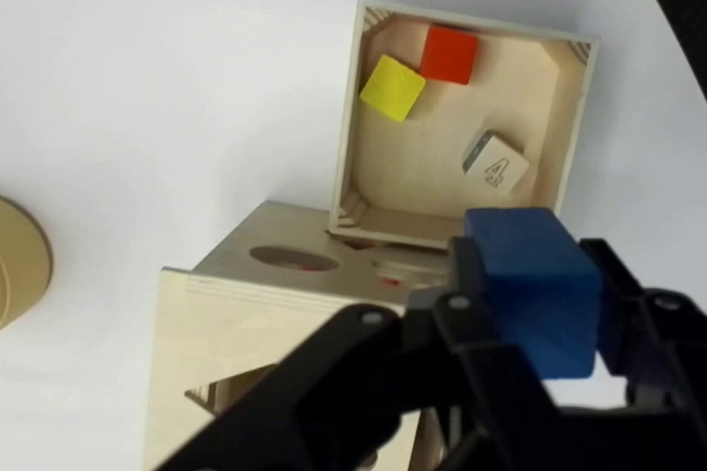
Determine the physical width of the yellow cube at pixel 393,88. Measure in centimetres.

3.0 centimetres.

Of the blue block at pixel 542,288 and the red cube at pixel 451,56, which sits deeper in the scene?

The red cube.

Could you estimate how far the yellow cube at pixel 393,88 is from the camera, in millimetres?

350 millimetres.

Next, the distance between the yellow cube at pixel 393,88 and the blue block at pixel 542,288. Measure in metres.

0.231 metres.

